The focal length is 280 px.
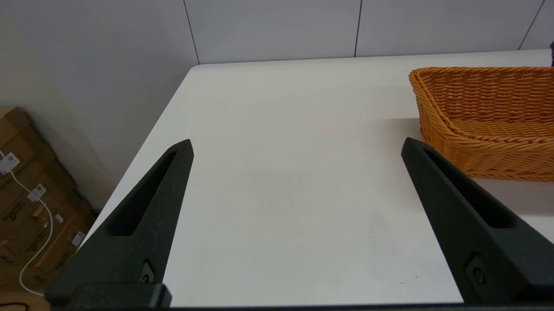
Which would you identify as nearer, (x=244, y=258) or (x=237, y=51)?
(x=244, y=258)

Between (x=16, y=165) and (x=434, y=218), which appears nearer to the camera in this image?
(x=434, y=218)

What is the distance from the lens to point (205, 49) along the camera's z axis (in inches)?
26.23

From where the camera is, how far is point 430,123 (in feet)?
1.22

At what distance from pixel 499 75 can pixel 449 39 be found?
1.017 ft

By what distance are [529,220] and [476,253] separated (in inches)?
13.64

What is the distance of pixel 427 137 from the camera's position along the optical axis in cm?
41.2

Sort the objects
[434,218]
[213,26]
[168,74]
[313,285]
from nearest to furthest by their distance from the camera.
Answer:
[434,218] < [313,285] < [213,26] < [168,74]

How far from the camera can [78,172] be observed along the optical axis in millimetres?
930

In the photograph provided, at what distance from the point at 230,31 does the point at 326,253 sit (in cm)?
55.0

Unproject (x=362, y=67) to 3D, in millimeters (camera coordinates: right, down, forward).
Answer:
(191, -216, 654)

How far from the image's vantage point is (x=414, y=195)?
36.0cm

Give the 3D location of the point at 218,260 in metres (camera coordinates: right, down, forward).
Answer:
(-0.068, 0.109, 0.300)

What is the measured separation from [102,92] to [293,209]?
25.75 inches

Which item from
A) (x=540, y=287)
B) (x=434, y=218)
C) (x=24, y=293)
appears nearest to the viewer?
(x=540, y=287)

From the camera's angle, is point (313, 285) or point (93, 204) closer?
point (313, 285)

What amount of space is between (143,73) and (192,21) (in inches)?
7.34

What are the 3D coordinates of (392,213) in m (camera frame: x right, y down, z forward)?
(0.136, 0.066, 0.339)

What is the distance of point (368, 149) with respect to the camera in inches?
16.93

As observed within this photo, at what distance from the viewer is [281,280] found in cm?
28.1

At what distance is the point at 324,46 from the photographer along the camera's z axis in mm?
677

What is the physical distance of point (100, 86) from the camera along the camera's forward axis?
711mm

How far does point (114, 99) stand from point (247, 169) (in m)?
0.55
